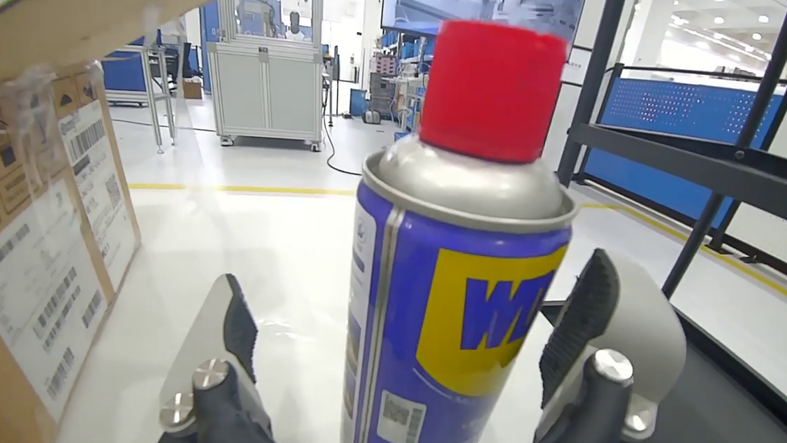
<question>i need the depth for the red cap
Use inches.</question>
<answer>About 3.1 in</answer>
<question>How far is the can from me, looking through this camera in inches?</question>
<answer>About 3.2 in</answer>
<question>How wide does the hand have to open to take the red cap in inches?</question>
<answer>About 1.3 in</answer>
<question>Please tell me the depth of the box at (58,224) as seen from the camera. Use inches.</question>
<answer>About 7.1 in</answer>
